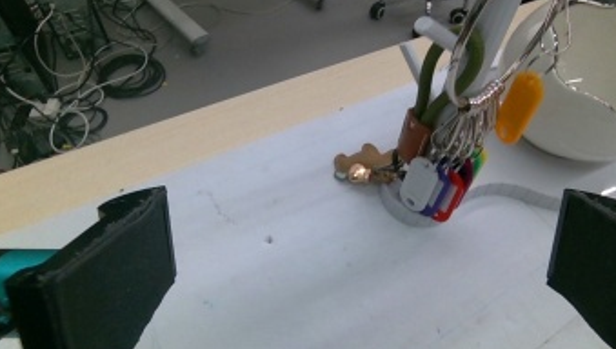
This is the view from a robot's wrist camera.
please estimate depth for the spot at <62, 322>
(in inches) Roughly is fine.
That's 2 inches.

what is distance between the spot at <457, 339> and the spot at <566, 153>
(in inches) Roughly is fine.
Close to 7 inches.

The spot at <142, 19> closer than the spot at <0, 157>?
No.

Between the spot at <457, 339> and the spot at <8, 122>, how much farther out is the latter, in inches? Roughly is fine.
38 inches.

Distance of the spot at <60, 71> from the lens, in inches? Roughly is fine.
It's 54 inches away.

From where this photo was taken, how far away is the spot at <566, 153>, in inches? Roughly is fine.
Depth: 12 inches.

